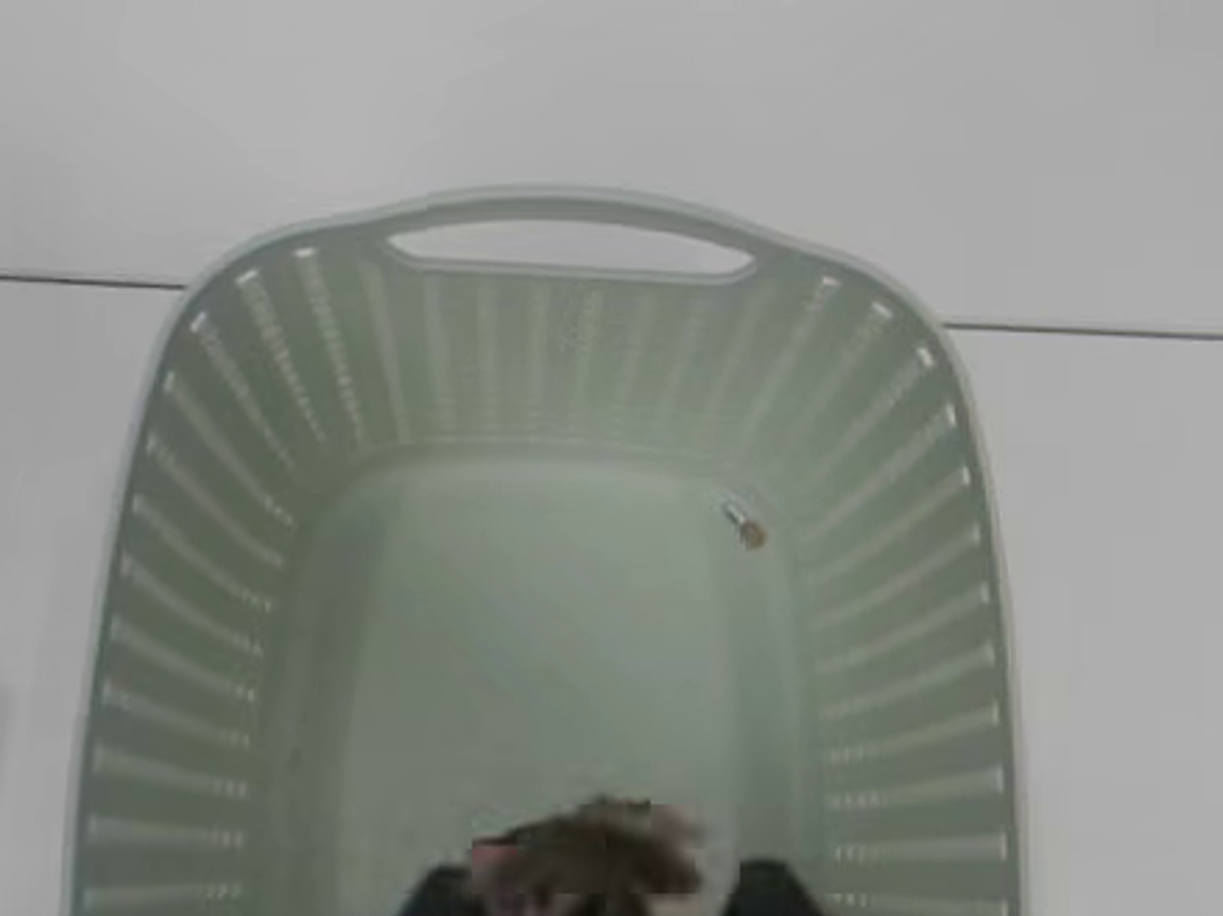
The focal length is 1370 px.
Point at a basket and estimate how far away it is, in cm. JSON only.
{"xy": [498, 537], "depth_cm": 33.0}
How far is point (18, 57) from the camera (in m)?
0.34
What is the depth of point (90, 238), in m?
0.34
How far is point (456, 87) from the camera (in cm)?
35.5
